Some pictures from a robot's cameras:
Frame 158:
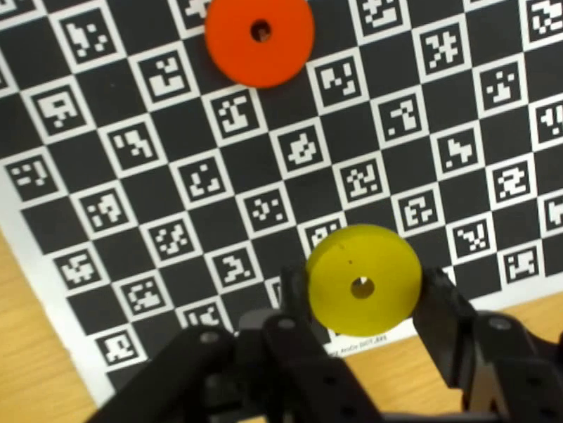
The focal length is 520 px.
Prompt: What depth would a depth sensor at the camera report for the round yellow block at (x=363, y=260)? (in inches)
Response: Seen from the camera, the round yellow block at (x=363, y=260) lies at a depth of 6.2 in.

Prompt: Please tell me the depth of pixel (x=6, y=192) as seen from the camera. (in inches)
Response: From where the picture was taken, pixel (x=6, y=192) is about 7.6 in away.

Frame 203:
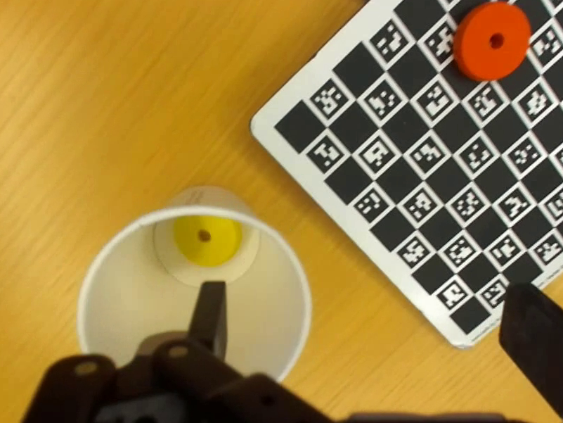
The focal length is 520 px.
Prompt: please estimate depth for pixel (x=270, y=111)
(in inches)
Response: From where the picture was taken, pixel (x=270, y=111) is about 10.3 in away.

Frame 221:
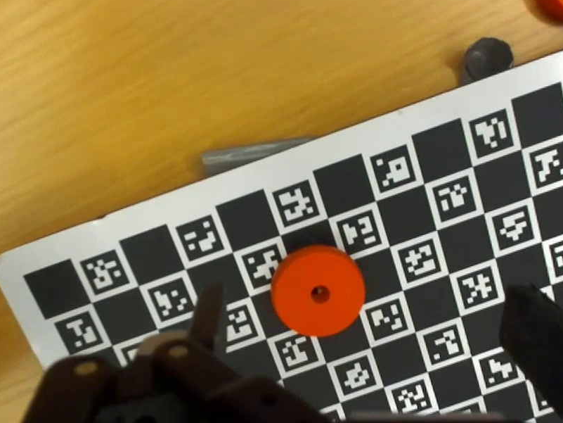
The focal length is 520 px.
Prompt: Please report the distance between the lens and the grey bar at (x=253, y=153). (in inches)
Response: In this image, the depth of the grey bar at (x=253, y=153) is roughly 8.2 in.

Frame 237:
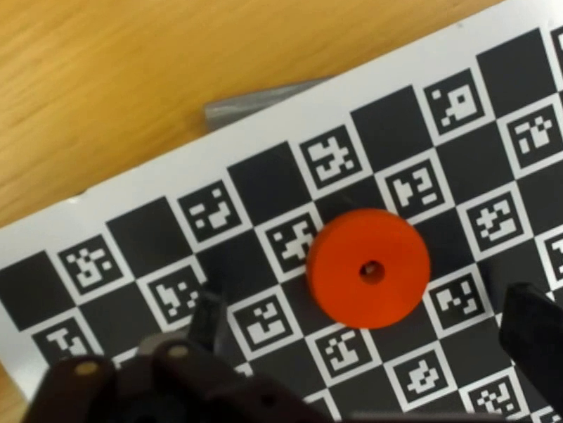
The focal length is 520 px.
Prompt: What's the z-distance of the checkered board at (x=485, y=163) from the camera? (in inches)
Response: In this image, the depth of the checkered board at (x=485, y=163) is roughly 6.3 in.

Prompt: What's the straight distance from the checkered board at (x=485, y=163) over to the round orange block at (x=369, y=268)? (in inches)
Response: The vector from the checkered board at (x=485, y=163) to the round orange block at (x=369, y=268) has a length of 1.9 in.

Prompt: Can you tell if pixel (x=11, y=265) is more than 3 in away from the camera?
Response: yes

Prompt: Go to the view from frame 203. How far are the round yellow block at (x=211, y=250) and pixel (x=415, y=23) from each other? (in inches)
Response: The distance separating the round yellow block at (x=211, y=250) and pixel (x=415, y=23) is roughly 6.3 in.

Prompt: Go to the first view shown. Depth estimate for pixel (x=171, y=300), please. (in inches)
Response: In camera coordinates, pixel (x=171, y=300) has a depth of 8.5 in.

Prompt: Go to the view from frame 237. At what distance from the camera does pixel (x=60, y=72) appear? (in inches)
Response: Looking through the camera, pixel (x=60, y=72) is about 6.6 in away.

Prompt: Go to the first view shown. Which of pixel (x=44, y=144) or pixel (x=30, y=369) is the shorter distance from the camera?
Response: Comparing pixel (x=44, y=144) and pixel (x=30, y=369), the smaller distance from the camera belongs to pixel (x=44, y=144).

